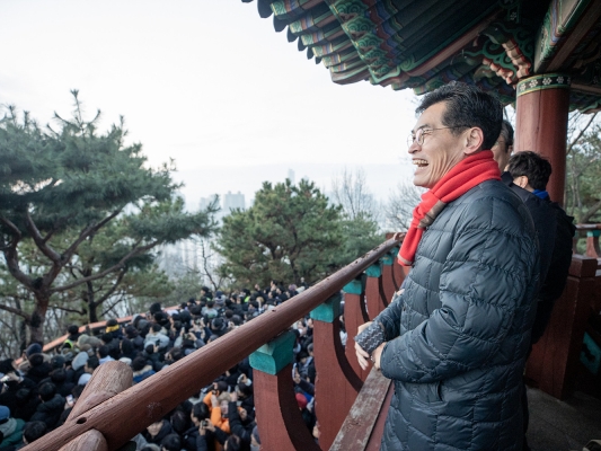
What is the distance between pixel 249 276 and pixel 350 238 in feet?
17.4

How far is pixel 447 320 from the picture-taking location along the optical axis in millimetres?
806

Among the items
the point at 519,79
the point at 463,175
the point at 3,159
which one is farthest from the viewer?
the point at 3,159

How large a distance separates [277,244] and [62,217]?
298 inches

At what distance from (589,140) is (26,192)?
1702 centimetres

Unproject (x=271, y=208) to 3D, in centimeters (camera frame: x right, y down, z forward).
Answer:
(-126, -74, 1356)

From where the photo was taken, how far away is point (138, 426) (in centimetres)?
52

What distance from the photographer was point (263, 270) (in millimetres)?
13903

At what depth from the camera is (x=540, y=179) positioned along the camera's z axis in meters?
1.78

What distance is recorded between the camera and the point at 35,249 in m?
12.3

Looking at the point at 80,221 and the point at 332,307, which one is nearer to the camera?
the point at 332,307

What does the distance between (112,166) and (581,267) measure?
386 inches

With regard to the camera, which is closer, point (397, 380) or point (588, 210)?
point (397, 380)

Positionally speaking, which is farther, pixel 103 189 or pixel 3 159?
pixel 103 189

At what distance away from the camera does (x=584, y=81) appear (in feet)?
9.88

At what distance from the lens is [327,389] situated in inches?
59.0

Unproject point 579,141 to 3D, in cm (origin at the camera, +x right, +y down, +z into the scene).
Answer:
(975, -294, 1130)

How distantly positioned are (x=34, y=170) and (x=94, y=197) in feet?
4.89

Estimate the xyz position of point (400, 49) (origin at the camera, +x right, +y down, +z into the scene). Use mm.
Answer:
(784, -1381, 2502)

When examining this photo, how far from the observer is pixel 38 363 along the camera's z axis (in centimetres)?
496

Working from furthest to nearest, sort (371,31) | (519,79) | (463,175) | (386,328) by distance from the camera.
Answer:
(519,79)
(371,31)
(386,328)
(463,175)

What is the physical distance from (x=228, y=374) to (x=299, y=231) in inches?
360

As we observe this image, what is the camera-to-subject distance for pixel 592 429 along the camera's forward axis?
6.53ft
